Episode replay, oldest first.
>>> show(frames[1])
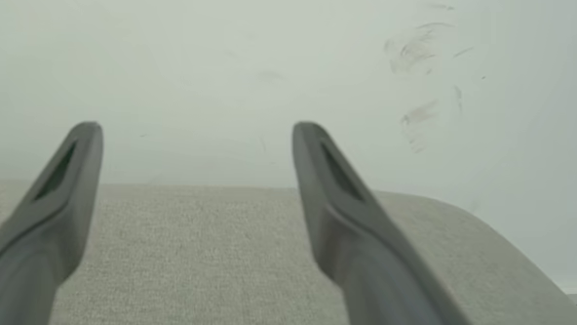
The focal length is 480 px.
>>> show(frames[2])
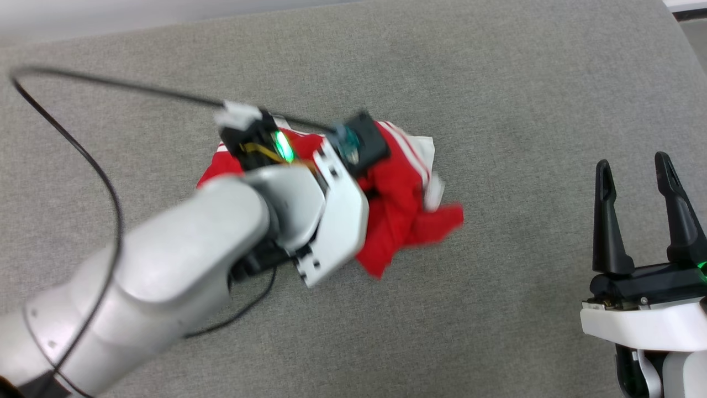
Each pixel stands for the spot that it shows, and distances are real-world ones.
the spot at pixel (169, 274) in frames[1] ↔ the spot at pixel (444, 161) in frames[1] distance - 50 cm.
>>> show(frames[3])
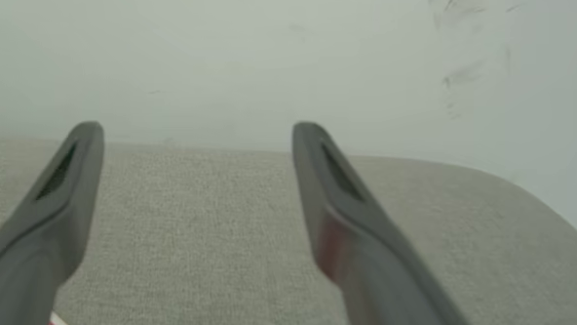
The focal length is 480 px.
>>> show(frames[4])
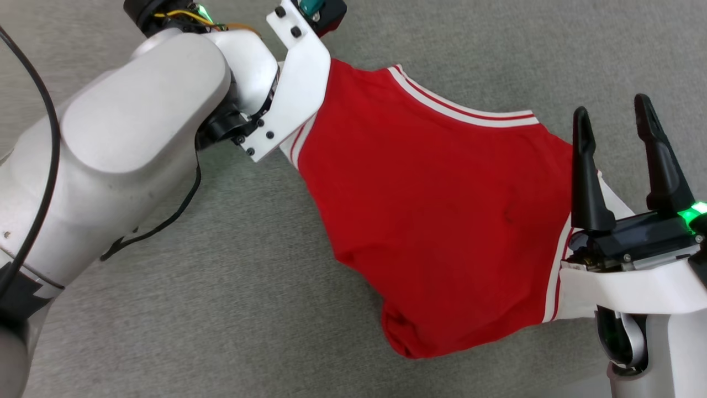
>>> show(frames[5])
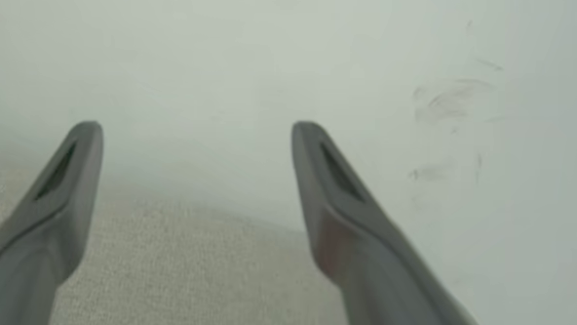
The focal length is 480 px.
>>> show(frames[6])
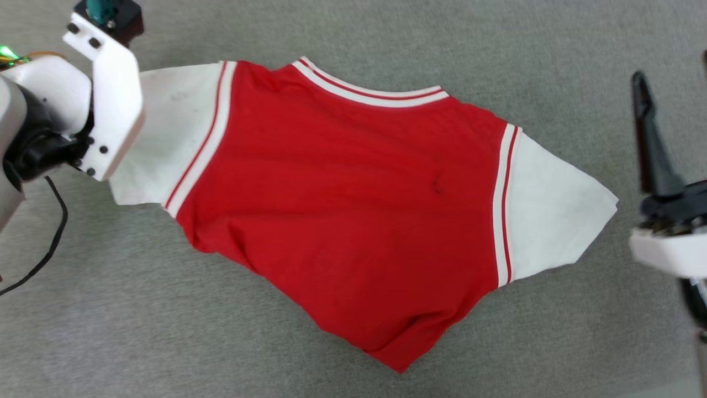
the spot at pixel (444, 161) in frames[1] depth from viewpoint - 73 cm.
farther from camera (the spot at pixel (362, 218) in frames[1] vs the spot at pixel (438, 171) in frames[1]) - The spot at pixel (438, 171) in frames[1].
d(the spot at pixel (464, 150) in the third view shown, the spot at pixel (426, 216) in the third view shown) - 33 cm.
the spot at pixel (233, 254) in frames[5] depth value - 38 cm.
